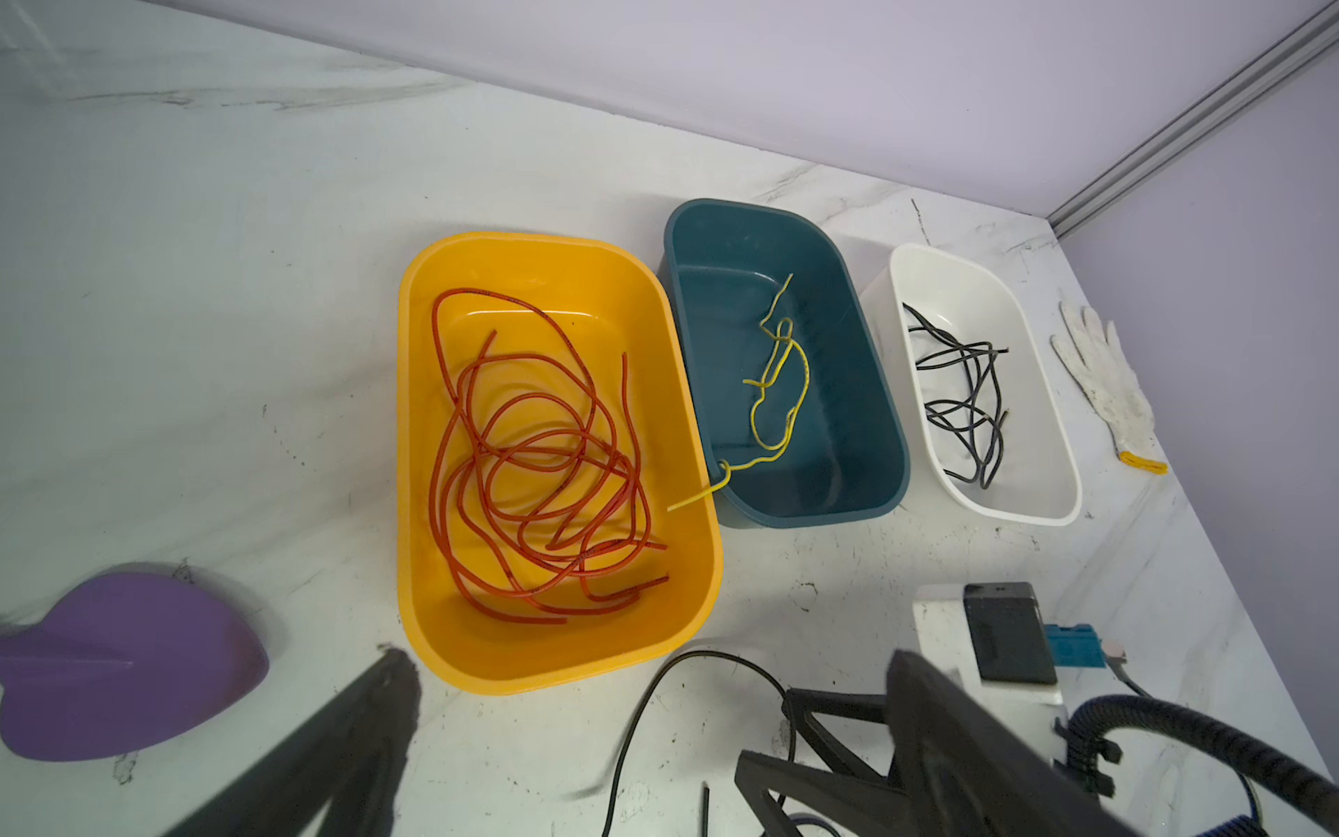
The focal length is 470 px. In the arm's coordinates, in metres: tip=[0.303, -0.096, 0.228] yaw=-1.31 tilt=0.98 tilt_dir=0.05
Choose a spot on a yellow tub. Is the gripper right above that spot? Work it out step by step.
Yellow tub: at (508, 656)
Going straight down, the gripper lands at: (556, 679)
Offset right in the picture ≈ -0.021 m
Offset up in the picture ≈ 0.010 m
Picture right, in the arm's axes = (cos(yaw), sin(yaw)) = (cos(-1.31), sin(-1.31)) = (0.258, -0.966)
Picture up, in the arm's axes = (-sin(yaw), cos(yaw)) = (0.966, 0.258)
Move = offset right * picture right + offset up * picture up = -0.021 * (0.258, -0.966) + 0.010 * (0.966, 0.258) = (0.004, 0.023) m
New position = tip + move = (0.303, -0.096) + (0.004, 0.023) = (0.307, -0.073) m
Length of the move = sqrt(0.004^2 + 0.023^2) = 0.023 m
Lined up (within 0.02 m)? 0.023 >= 0.02, so no
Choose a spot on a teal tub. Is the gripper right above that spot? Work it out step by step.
Teal tub: at (731, 239)
Going straight down, the gripper lands at: (556, 679)
Offset right in the picture ≈ 0.128 m
Offset up in the picture ≈ 0.323 m
Picture right, in the arm's axes = (cos(yaw), sin(yaw)) = (cos(-1.31), sin(-1.31)) = (0.258, -0.966)
Picture up, in the arm's axes = (-sin(yaw), cos(yaw)) = (0.966, 0.258)
Move = offset right * picture right + offset up * picture up = 0.128 * (0.258, -0.966) + 0.323 * (0.966, 0.258) = (0.345, -0.040) m
New position = tip + move = (0.303, -0.096) + (0.345, -0.040) = (0.648, -0.136) m
Length of the move = sqrt(0.345^2 + (-0.040)^2) = 0.347 m
Lined up (within 0.02 m)? 0.347 >= 0.02, so no
